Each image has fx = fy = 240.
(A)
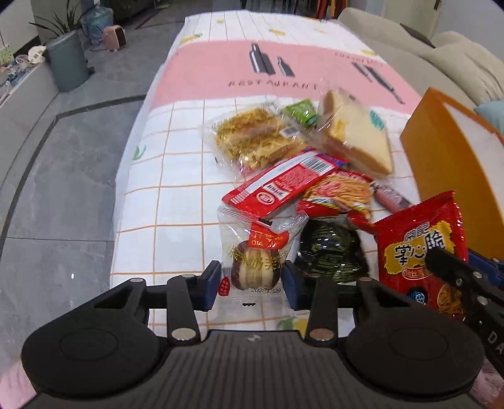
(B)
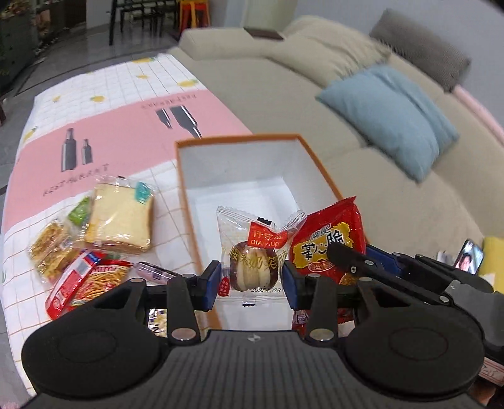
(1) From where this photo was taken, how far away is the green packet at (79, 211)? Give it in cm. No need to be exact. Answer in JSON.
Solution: {"estimate_cm": 32}
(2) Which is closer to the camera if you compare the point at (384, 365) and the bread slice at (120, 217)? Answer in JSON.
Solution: {"estimate": "point at (384, 365)"}
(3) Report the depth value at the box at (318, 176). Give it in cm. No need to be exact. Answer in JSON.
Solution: {"estimate_cm": 38}
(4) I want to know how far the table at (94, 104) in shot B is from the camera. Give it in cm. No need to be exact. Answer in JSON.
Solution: {"estimate_cm": 54}
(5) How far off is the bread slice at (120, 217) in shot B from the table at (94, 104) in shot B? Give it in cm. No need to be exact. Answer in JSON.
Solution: {"estimate_cm": 49}
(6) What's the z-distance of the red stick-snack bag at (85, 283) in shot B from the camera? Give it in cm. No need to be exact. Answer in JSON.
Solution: {"estimate_cm": 25}
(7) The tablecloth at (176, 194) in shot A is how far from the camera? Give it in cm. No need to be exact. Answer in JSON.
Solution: {"estimate_cm": 25}
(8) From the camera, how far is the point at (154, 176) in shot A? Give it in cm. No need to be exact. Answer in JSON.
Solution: {"estimate_cm": 26}
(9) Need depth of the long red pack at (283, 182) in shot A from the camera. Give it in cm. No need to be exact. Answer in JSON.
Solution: {"estimate_cm": 24}
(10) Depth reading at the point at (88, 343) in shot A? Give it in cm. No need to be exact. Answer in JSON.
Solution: {"estimate_cm": 5}
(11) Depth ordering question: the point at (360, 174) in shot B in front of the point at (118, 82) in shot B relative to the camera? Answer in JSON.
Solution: {"estimate": true}
